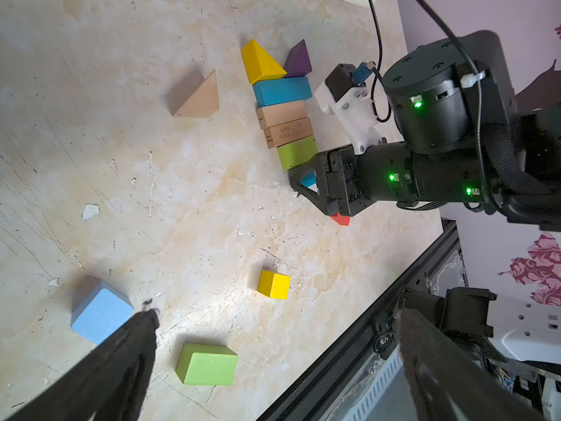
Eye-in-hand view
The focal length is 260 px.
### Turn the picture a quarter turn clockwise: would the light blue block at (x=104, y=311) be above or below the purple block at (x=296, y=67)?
Above.

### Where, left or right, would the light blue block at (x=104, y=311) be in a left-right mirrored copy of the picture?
Right.

